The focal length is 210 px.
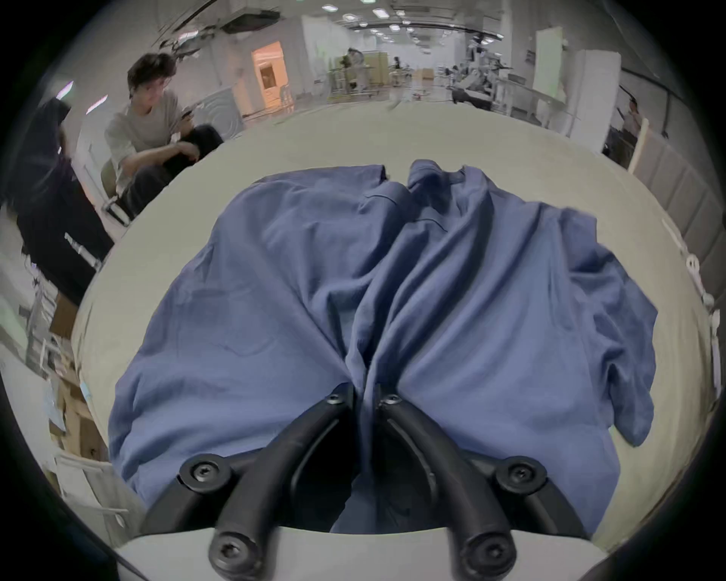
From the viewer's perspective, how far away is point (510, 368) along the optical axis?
0.100m

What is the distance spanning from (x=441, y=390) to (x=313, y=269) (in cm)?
10.7

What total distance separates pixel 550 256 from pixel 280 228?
0.220 m

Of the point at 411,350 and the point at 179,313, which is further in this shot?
the point at 179,313

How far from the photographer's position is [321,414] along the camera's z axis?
0.074 metres

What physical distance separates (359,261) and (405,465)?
11.2 cm

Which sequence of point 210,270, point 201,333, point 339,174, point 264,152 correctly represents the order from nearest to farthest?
point 201,333 → point 210,270 → point 339,174 → point 264,152

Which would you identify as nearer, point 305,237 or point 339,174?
point 305,237

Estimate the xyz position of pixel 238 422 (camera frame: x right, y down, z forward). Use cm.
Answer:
(-7.4, 7.7, 9.7)

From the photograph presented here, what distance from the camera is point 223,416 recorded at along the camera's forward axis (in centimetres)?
10.0

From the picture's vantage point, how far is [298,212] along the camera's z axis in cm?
16.6

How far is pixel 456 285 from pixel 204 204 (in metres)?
0.396

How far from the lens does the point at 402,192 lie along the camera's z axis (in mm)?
152

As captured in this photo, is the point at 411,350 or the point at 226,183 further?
the point at 226,183

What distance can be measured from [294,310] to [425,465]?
0.107 m

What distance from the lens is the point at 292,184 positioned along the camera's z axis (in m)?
0.185

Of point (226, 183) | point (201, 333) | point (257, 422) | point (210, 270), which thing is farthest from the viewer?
point (226, 183)

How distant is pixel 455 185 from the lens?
0.172 meters

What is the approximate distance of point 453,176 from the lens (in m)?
0.176

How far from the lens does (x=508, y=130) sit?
1.198 feet

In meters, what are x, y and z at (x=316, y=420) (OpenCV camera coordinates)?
(-0.017, 0.048, 0.070)

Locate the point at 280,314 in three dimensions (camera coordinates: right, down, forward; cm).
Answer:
(-5.3, 1.5, 13.0)

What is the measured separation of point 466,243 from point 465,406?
102 mm
